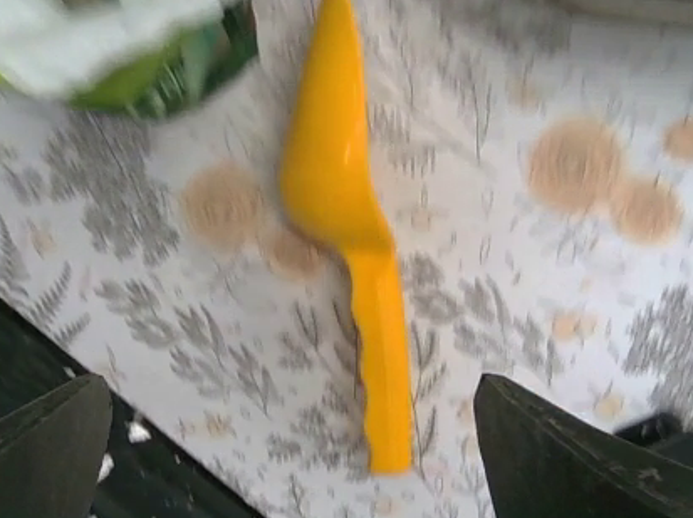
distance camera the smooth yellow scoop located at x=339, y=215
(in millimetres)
309 millimetres
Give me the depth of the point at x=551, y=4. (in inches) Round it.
13 inches
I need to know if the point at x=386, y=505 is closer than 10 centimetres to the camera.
no
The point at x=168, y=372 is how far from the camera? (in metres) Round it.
0.33 metres
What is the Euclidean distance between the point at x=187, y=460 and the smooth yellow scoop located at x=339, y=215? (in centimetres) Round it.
15 centimetres
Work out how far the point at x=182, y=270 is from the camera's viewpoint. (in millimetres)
326 millimetres
